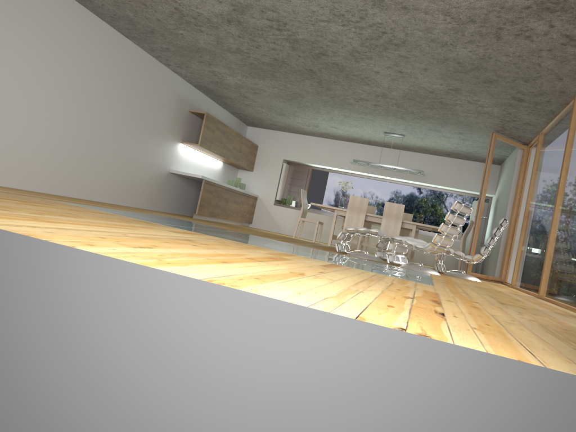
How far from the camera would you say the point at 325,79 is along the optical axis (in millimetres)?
7322

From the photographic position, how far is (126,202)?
26.7 ft

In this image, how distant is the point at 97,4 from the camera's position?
6.23 meters

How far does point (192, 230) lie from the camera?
4.76 m

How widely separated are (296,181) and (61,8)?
7.23 meters

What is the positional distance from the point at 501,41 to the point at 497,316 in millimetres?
3407

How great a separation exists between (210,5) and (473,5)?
2.79 meters

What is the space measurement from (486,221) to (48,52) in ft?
22.7

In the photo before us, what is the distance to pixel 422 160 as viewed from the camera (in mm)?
11286

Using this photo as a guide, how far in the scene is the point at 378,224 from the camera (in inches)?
405

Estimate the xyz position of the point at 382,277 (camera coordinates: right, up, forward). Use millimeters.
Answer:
(708, -571, 3748)

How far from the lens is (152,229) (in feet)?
12.2

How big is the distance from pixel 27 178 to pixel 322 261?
4052 millimetres

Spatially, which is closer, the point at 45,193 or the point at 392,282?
the point at 392,282

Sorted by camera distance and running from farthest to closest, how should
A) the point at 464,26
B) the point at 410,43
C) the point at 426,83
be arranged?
1. the point at 426,83
2. the point at 410,43
3. the point at 464,26

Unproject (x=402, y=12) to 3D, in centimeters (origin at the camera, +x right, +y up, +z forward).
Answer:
(109, 180, 476)

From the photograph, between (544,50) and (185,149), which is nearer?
(544,50)

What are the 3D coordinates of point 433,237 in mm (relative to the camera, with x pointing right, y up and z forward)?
(1860, -467, 6354)

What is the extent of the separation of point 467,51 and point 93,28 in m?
4.76

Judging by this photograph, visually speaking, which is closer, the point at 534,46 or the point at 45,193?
the point at 534,46

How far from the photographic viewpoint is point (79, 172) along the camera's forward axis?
272 inches

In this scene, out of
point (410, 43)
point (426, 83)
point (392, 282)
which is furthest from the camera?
point (426, 83)

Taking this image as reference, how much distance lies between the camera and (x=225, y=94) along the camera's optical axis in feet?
31.6
